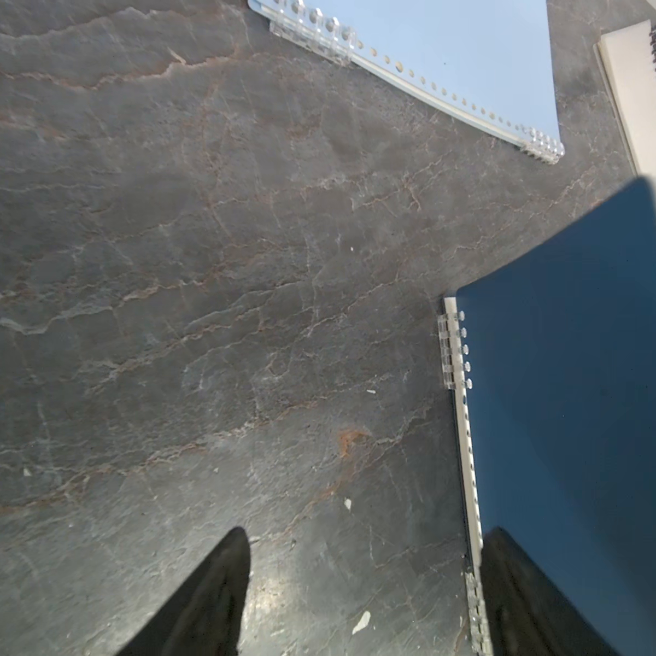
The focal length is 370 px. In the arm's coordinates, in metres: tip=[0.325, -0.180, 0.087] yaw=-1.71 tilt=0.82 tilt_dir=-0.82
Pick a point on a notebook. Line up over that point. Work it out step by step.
Notebook: pixel (461, 56)
Going straight down, the gripper lands at: (266, 477)
Error right in the image ≈ 0.125 m
Error up in the image ≈ 0.251 m
Image right, in the arm's axes = (cos(yaw), sin(yaw)) = (cos(-1.71), sin(-1.71)) = (-0.139, -0.990)
Image up, in the arm's axes = (-sin(yaw), cos(yaw)) = (0.990, -0.139)
Move = error right × image right + error up × image up = 0.125 × (-0.139, -0.990) + 0.251 × (0.990, -0.139) = (0.231, -0.159) m
New position = tip + move = (0.325, -0.180) + (0.231, -0.159) = (0.556, -0.339) m
Length of the move = √(0.231² + (-0.159)²) = 0.280 m
Already lined up (within 0.02 m)? 0.280 ≥ 0.02, so no
